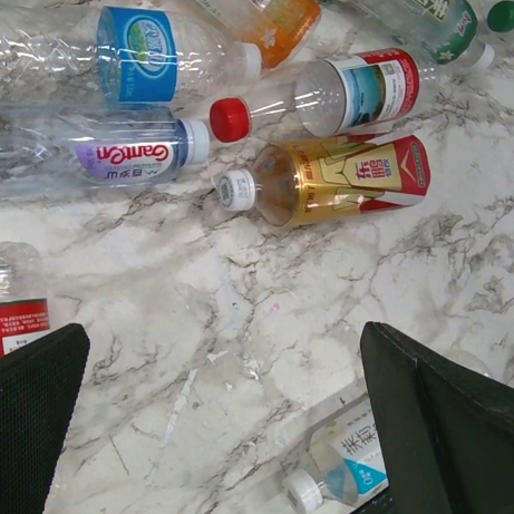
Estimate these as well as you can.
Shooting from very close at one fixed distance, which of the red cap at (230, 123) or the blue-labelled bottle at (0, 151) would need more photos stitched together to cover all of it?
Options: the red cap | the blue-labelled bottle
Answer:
the blue-labelled bottle
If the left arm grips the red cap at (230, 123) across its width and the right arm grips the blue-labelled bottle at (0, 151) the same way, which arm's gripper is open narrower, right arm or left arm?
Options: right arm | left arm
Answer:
left arm
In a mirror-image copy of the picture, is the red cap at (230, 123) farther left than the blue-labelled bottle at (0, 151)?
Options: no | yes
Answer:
yes
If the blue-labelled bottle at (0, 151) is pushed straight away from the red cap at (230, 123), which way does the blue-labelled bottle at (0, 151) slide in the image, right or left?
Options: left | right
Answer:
left
